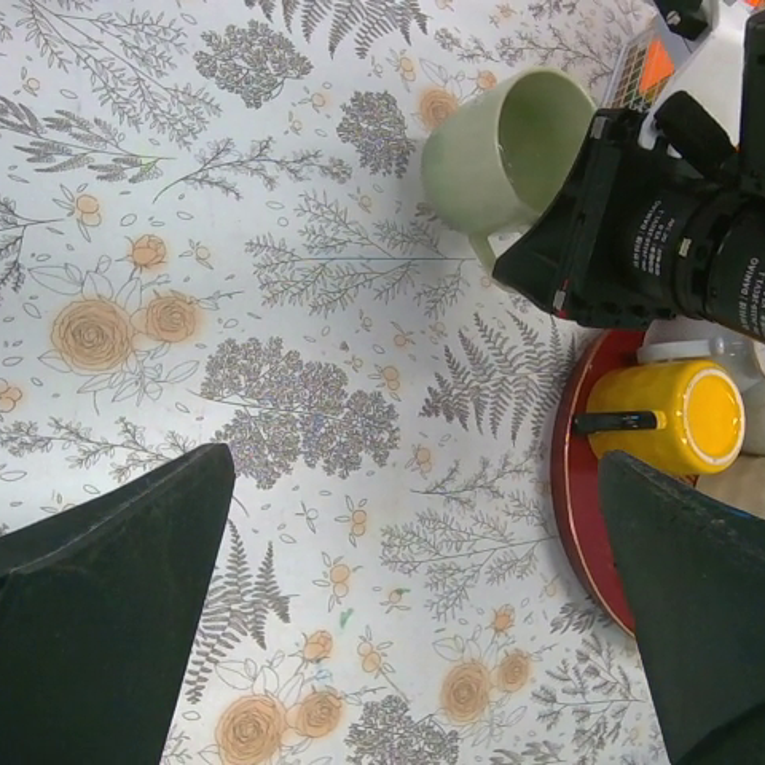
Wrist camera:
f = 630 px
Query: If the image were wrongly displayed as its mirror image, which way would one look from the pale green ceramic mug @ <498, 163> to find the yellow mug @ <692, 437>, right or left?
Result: left
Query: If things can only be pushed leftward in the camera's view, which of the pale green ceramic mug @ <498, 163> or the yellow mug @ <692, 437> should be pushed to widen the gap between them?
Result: the pale green ceramic mug
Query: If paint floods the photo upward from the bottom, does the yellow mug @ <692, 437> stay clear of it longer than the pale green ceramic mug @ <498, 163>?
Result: no
